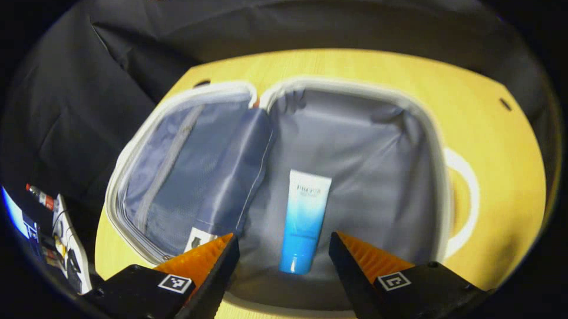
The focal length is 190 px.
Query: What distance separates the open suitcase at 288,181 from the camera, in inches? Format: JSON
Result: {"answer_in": 8.9}
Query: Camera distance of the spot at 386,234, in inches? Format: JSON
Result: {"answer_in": 6.6}
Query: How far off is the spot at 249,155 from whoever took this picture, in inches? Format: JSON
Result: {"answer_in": 7.7}
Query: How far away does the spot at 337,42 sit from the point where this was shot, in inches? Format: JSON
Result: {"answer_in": 14.7}
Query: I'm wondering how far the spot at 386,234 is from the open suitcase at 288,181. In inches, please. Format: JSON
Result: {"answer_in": 5.3}
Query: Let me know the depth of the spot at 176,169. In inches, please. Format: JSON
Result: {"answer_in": 9.0}
